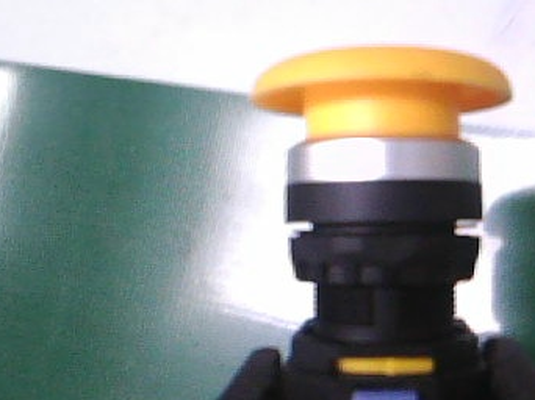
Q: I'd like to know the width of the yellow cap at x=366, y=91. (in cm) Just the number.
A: 1.2
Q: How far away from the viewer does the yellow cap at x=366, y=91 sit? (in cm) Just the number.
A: 10.3
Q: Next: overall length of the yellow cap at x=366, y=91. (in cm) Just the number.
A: 3.6
